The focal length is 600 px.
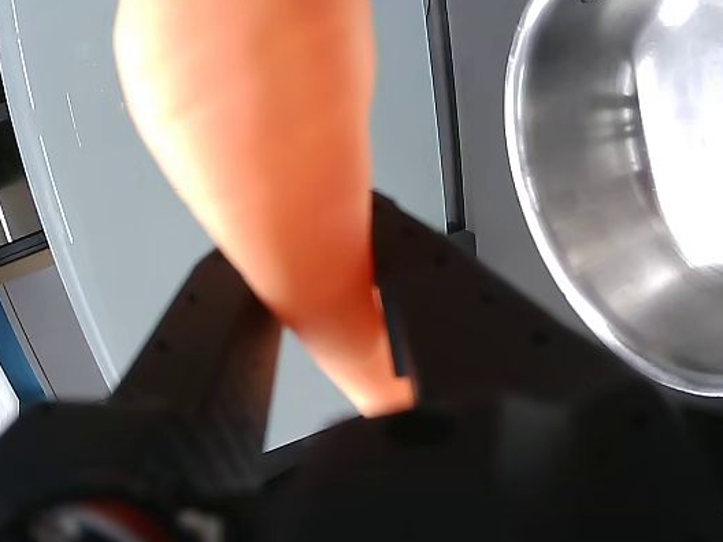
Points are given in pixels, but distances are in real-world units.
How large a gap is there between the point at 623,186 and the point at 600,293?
74mm

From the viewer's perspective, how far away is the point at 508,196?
19.95 inches

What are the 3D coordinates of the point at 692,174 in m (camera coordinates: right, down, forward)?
(0.202, -0.059, 0.312)

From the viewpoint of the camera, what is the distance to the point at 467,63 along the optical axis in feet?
1.578

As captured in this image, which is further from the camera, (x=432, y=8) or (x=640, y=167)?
(x=432, y=8)

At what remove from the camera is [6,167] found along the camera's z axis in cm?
311.3

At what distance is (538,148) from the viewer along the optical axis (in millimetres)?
327

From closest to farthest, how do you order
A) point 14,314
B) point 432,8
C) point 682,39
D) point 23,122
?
point 682,39, point 23,122, point 432,8, point 14,314

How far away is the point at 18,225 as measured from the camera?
286.7 centimetres

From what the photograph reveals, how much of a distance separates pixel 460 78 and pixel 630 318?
0.283 metres

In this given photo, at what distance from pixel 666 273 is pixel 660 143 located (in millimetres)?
82

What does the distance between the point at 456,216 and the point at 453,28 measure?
0.636 feet

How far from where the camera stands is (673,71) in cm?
29.8

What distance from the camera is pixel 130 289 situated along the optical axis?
481 millimetres

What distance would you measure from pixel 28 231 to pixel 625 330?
3.224m

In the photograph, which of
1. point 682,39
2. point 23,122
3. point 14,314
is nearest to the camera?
point 682,39

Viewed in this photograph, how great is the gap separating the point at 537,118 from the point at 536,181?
0.122 feet

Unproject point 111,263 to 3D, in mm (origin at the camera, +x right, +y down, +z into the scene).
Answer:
(-211, -6, 464)

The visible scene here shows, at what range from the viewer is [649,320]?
1.000ft

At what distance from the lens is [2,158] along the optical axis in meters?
3.072

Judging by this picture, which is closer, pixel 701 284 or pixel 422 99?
pixel 701 284

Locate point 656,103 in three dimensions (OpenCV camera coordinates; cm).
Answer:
(18.3, -10.4, 31.7)
